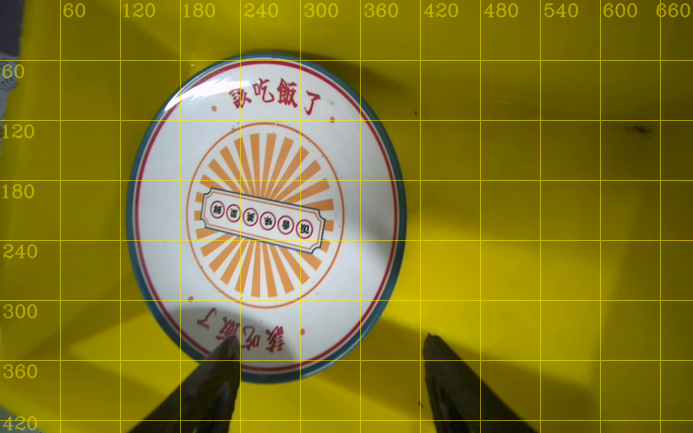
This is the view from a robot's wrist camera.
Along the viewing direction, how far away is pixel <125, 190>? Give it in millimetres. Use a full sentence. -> From where the picture was taken, pixel <125, 190> is about 180 millimeters away.
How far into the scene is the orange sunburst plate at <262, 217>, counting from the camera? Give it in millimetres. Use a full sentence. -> Relative to the camera, the orange sunburst plate at <262, 217> sits at a depth of 172 millimeters.
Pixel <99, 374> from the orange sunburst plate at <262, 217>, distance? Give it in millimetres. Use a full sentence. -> The 3D distance between pixel <99, 374> and the orange sunburst plate at <262, 217> comes to 136 millimeters.
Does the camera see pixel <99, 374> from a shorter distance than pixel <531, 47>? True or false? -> false
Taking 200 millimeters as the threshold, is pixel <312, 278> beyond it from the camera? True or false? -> false
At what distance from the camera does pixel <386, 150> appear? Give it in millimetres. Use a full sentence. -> Pixel <386, 150> has a depth from the camera of 137 millimeters.
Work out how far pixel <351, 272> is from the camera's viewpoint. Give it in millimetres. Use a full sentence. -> From where the picture was taken, pixel <351, 272> is about 155 millimeters away.
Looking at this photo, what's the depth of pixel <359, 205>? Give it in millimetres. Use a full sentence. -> The camera sees pixel <359, 205> at a depth of 154 millimeters.
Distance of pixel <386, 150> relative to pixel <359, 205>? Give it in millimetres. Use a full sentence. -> The straight-line distance between pixel <359, 205> and pixel <386, 150> is 36 millimeters.
